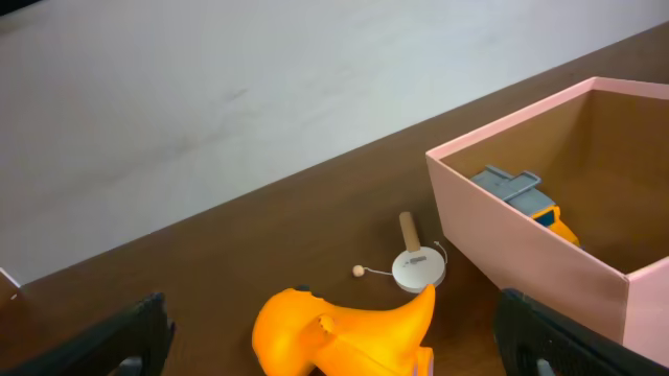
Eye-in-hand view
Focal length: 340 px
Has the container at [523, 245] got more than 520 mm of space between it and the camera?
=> no
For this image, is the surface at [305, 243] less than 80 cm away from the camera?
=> yes
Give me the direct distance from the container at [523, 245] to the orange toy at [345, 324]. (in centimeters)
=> About 12.9 cm, straight-line.
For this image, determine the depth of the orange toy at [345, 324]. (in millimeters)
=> It's roughly 230 mm from the lens.
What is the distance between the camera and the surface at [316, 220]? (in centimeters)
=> Depth: 47.5 cm.
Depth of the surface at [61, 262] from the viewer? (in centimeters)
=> Depth: 62.3 cm.
